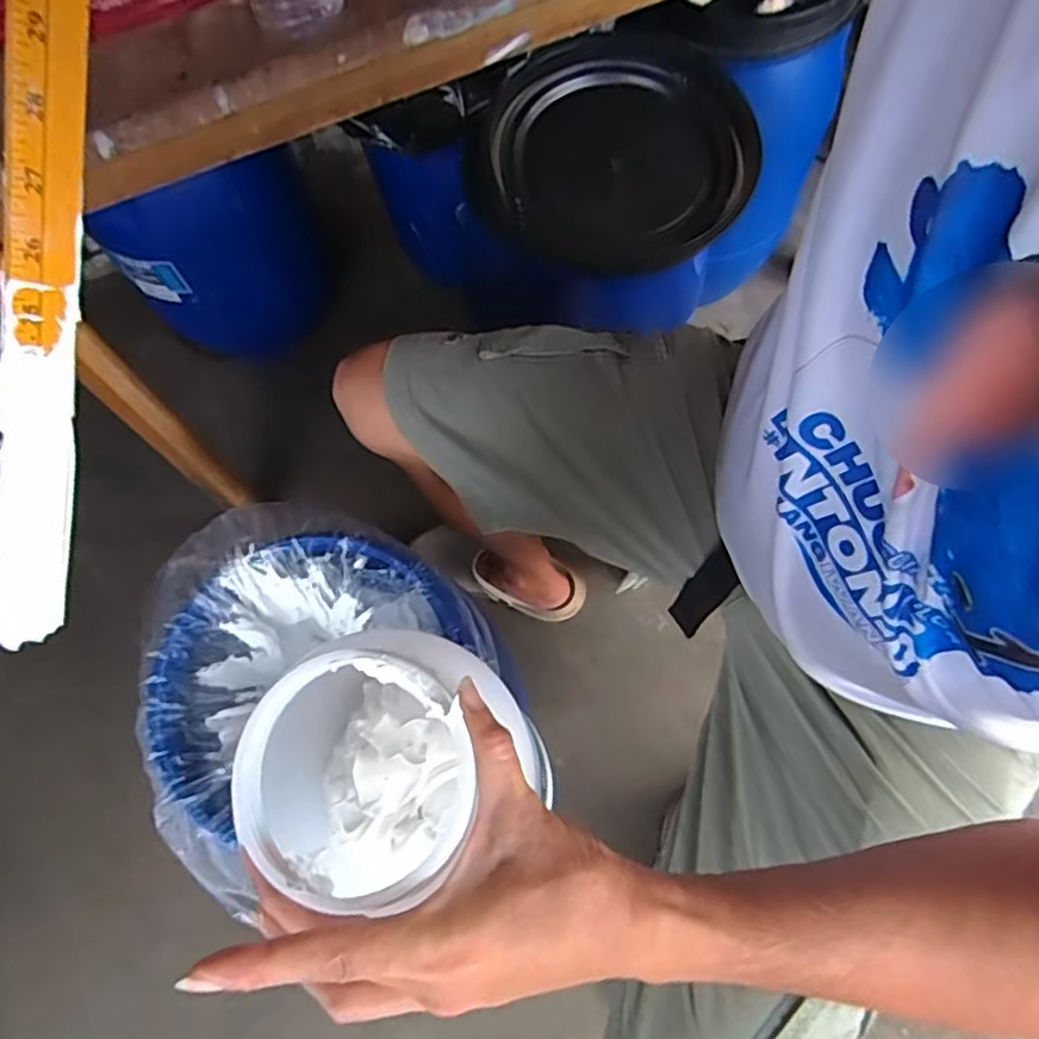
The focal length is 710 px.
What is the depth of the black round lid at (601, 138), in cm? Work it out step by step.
Edge pixels: (474, 153), (761, 153)
Real size ≈ 30.0 cm
Size in pixels = 761 - 474 = 287 px
Depth = focal length × real size / size in pixels = 710 × 30.0 / 287 = 74.2 cm
